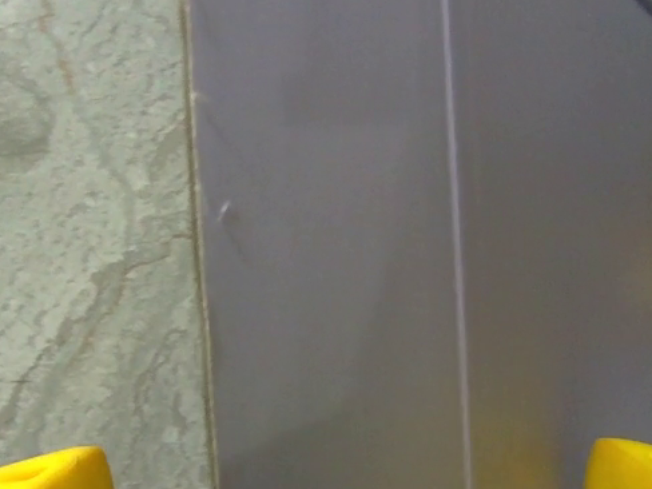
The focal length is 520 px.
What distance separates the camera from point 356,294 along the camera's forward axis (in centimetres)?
9.3

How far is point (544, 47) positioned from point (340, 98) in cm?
6.2

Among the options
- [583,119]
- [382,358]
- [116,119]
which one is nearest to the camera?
[382,358]

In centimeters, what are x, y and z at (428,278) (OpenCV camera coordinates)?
(2.0, 0.7, 10.0)

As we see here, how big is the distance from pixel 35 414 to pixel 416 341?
0.115m

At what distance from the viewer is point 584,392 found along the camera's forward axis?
12.4cm

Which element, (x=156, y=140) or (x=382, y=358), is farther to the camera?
(x=156, y=140)

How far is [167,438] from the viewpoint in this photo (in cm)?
15.6

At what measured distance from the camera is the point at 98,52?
0.507 ft

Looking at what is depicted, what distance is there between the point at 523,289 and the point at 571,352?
0.96 inches

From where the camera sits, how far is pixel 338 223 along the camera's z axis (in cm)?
9.2

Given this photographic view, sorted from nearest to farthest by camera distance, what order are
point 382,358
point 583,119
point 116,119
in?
point 382,358 < point 583,119 < point 116,119

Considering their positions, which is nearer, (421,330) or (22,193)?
(421,330)

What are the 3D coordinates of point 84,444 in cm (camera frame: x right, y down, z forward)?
(-7.0, 5.8, 15.0)

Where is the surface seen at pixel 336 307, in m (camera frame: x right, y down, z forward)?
(0.002, 0.011, 0.091)

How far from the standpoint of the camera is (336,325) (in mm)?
91

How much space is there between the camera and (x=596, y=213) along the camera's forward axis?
0.135 meters

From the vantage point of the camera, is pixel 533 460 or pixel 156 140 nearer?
pixel 533 460

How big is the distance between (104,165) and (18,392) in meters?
0.068

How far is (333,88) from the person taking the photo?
93mm

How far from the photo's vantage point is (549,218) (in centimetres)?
12.1

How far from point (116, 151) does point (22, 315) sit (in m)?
0.053
